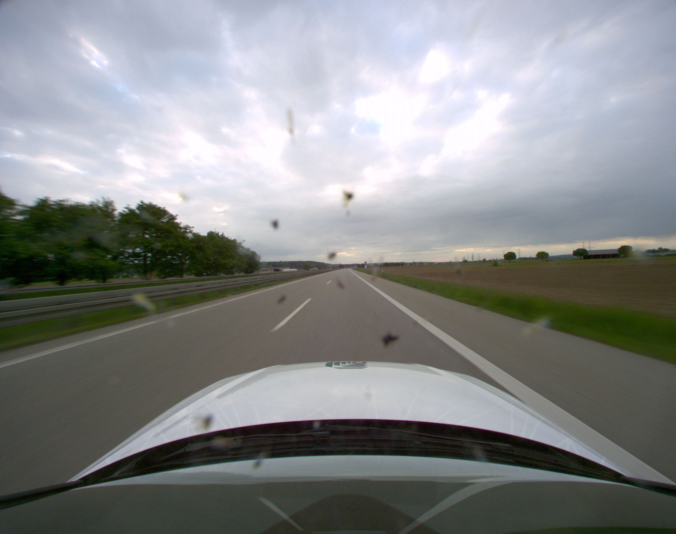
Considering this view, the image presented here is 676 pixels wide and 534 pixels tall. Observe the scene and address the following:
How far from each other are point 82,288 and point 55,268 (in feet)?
17.7

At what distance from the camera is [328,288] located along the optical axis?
19.1m

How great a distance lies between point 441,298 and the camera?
12.2 m

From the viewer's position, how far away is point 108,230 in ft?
93.3

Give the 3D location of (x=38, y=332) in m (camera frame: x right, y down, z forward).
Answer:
(-7.54, 1.64, 6.28)

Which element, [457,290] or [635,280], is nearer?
[457,290]

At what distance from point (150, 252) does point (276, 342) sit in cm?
4284

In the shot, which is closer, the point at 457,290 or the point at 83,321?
the point at 83,321

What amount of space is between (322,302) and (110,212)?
122 ft

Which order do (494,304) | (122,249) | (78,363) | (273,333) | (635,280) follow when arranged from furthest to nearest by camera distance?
1. (635,280)
2. (122,249)
3. (494,304)
4. (273,333)
5. (78,363)

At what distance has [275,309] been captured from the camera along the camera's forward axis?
32.1ft

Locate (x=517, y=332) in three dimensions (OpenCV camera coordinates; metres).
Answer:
(4.02, 1.51, 5.81)

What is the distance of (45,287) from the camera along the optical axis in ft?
44.0

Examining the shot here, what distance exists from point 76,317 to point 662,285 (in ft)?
162

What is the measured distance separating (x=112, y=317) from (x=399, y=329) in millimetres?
8630

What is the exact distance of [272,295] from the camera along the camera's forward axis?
49.6 ft

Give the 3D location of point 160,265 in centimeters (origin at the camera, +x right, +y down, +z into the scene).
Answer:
(-2784, 2, 3862)

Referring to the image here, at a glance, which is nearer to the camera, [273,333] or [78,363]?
[78,363]

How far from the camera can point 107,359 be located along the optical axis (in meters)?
4.47

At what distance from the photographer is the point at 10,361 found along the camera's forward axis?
4459mm

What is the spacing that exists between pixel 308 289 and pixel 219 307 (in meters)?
8.73

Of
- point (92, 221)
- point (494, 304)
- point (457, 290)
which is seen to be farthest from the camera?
point (92, 221)

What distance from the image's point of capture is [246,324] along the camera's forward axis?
23.6 feet
